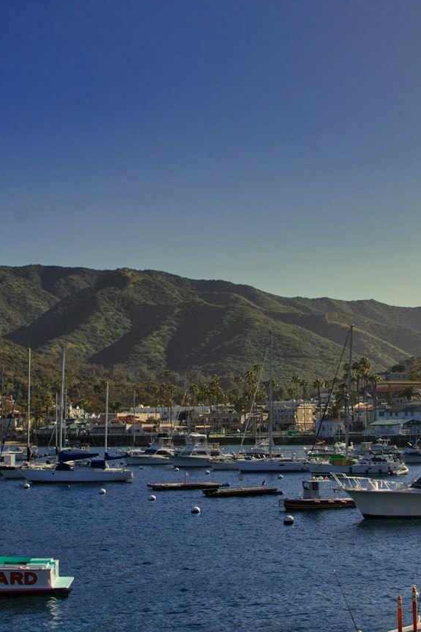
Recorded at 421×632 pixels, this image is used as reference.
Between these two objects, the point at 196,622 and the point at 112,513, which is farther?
the point at 112,513

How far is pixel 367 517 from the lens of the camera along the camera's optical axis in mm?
66490

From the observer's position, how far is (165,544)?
5643 cm

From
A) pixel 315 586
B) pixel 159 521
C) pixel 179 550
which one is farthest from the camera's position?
pixel 159 521

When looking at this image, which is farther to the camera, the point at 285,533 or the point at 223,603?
the point at 285,533

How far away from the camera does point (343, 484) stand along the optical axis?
79.6 m

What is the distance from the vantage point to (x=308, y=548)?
176 ft

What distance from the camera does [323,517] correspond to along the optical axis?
70127 millimetres

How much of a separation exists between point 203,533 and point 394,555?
658 inches

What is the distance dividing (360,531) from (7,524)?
28605 mm

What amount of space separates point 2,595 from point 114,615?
643 cm

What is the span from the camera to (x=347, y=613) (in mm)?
35145

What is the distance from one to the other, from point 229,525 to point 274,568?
65.0 ft

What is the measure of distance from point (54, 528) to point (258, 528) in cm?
1605

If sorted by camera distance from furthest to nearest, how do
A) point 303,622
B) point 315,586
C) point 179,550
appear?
point 179,550, point 315,586, point 303,622

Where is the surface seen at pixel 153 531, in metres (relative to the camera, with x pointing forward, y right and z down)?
(63.66, -4.33, 16.37)

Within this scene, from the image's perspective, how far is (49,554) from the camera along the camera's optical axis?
5189cm

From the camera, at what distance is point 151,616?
35575 mm

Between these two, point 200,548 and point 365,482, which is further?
point 365,482

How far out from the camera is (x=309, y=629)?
32.9 meters

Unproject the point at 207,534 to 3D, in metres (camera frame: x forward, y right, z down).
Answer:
(61.18, -0.24, 16.01)

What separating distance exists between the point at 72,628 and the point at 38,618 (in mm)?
2474

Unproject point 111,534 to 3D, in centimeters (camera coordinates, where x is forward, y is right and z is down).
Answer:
(6173, -724, 1614)
